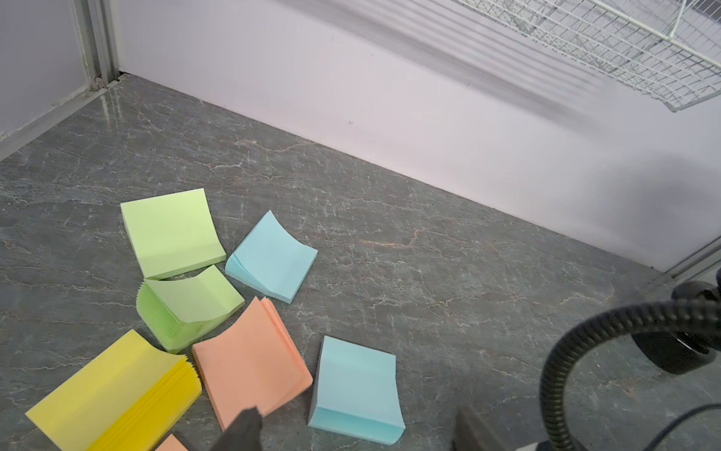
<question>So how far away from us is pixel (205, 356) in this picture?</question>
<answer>The depth is 10.5 inches.</answer>
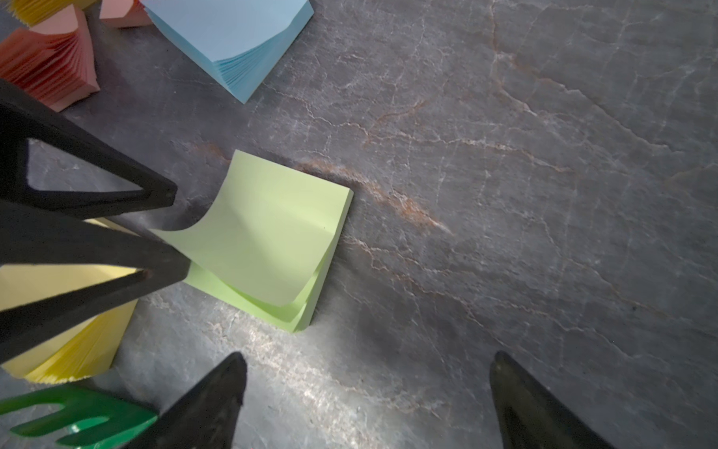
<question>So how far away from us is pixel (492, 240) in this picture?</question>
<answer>The depth is 5.5 inches.</answer>
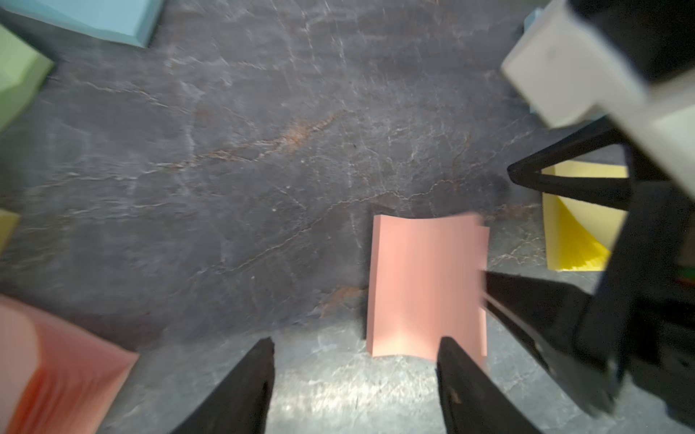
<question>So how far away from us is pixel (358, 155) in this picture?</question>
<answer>The depth is 6.5 inches.</answer>
